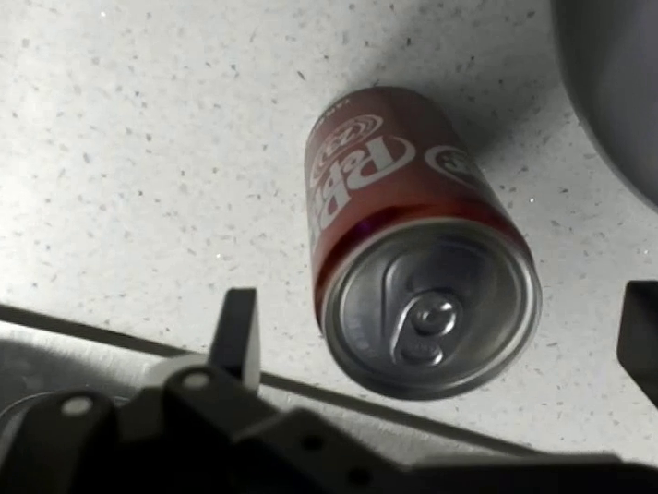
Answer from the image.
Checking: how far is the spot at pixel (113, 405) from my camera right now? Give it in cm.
approx. 10.7 cm
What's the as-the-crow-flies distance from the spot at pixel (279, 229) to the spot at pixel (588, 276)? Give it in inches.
approx. 5.2 in
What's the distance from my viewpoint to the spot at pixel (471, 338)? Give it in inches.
approx. 6.7 in
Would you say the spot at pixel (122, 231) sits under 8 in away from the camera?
no
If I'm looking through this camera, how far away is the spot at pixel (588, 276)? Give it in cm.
approx. 28.9 cm
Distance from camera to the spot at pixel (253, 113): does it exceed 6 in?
yes
